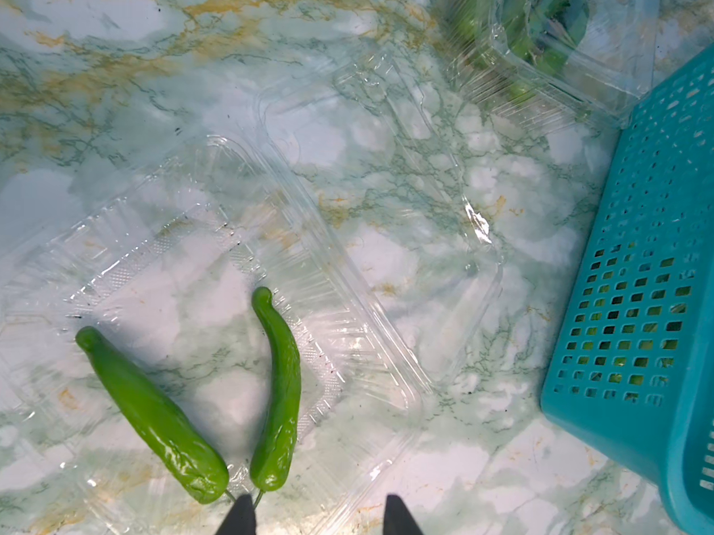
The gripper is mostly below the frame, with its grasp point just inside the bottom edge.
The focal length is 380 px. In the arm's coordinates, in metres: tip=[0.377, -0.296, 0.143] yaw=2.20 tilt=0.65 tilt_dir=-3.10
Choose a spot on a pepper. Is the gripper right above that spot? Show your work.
Pepper: at (166, 430)
Spot straight below the gripper: (222, 412)
Offset right in the image ≈ -0.031 m
Offset up in the image ≈ -0.001 m
Image right, in the arm's axes = (cos(yaw), sin(yaw)) = (cos(2.20), sin(2.20)) = (-0.589, 0.808)
Image up, in the arm's axes = (-sin(yaw), cos(yaw)) = (-0.808, -0.589)
Move = offset right · image right + offset up · image up = -0.031 · (-0.589, 0.808) + (-0.001) · (-0.808, -0.589) = (0.019, -0.024) m
Target = tip + move = (0.377, -0.296) + (0.019, -0.024) = (0.396, -0.320) m
Distance to move = √(0.019² + (-0.024)²) = 0.031 m
Lined up (within 0.02 m)? 0.031 ≥ 0.02, so no
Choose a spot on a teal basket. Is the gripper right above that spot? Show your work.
Teal basket: at (692, 383)
Spot straight below the gripper: (222, 412)
Offset right in the image ≈ 0.209 m
Offset up in the image ≈ 0.016 m
Image right, in the arm's axes = (cos(yaw), sin(yaw)) = (cos(2.20), sin(2.20)) = (-0.589, 0.808)
Image up, in the arm's axes = (-sin(yaw), cos(yaw)) = (-0.808, -0.589)
Move = offset right · image right + offset up · image up = 0.209 · (-0.589, 0.808) + 0.016 · (-0.808, -0.589) = (-0.136, 0.159) m
Target = tip + move = (0.377, -0.296) + (-0.136, 0.159) = (0.241, -0.137) m
Distance to move = √((-0.136)² + 0.159²) = 0.209 m
Lined up (within 0.02 m)? 0.209 ≥ 0.02, so no
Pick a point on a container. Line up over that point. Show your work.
Container: at (347, 128)
Spot straight below the gripper: (222, 412)
Offset right in the image ≈ 0.074 m
Offset up in the image ≈ 0.161 m
Image right, in the arm's axes = (cos(yaw), sin(yaw)) = (cos(2.20), sin(2.20)) = (-0.589, 0.808)
Image up, in the arm's axes = (-sin(yaw), cos(yaw)) = (-0.808, -0.589)
Move = offset right · image right + offset up · image up = 0.074 · (-0.589, 0.808) + 0.161 · (-0.808, -0.589) = (-0.174, -0.035) m
Target = tip + move = (0.377, -0.296) + (-0.174, -0.035) = (0.203, -0.331) m
Distance to move = √((-0.174)² + (-0.035)²) = 0.177 m
Lined up before the move (within 0.02 m)? 0.177 ≥ 0.02, so no
